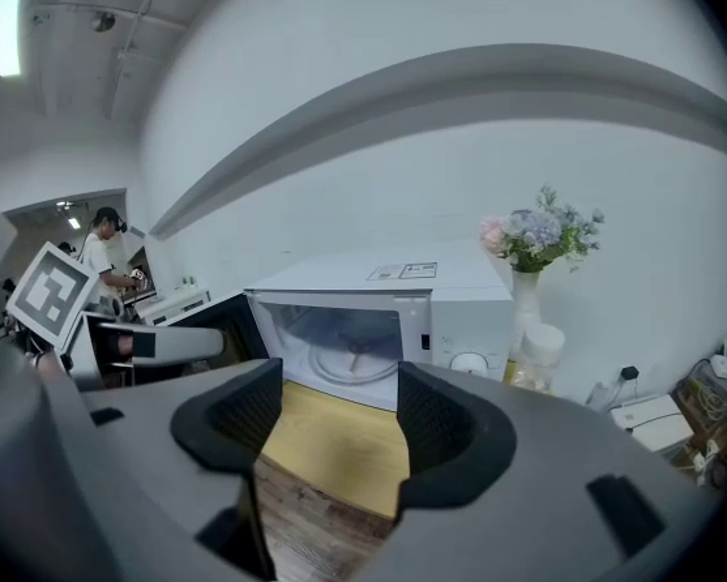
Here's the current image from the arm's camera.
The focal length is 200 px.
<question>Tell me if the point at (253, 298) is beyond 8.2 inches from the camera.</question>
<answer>yes</answer>
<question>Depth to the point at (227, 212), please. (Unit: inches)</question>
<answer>~38.8 inches</answer>
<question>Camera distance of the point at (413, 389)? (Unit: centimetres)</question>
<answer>~8.3 centimetres</answer>
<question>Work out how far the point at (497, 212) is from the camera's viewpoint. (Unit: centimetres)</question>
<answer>~50.5 centimetres</answer>
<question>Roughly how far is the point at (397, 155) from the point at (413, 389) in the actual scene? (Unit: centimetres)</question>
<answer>~68.1 centimetres</answer>
